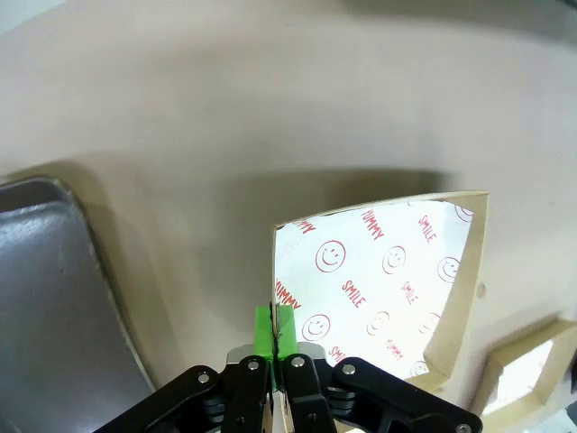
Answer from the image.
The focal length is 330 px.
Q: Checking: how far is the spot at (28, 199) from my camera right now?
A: 15.9 centimetres
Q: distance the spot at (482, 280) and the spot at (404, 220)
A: 11.3 centimetres
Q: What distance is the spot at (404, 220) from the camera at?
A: 17.7 centimetres
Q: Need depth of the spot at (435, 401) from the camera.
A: 8.0 centimetres
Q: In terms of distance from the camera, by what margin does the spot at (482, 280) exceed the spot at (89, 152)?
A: 6.0 centimetres
